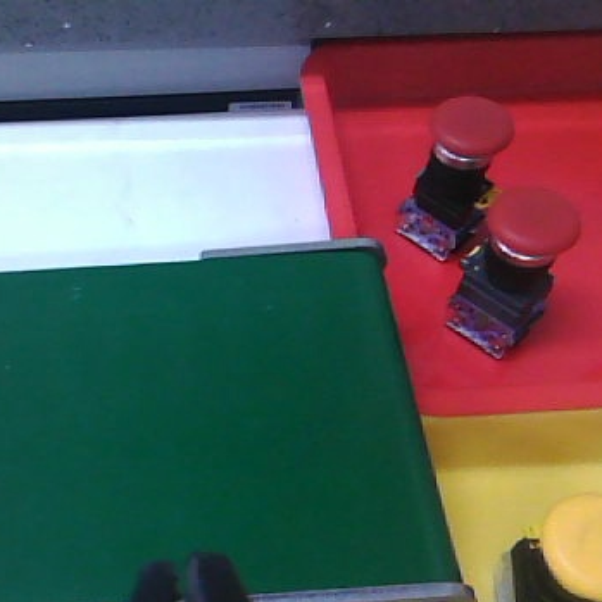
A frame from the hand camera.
Before I do anything, I need to know how wide the red cap seen at (473, 128) is.
1: 3.6 centimeters
2: 0.8 centimeters
3: 1.7 centimeters
4: 0.4 centimeters
1: 3.6 centimeters
Please tell me the depth of the red cap seen at (473, 128) as seen from the camera.
1: 8.7 centimeters
2: 18.4 centimeters
3: 38.8 centimeters
3: 38.8 centimeters
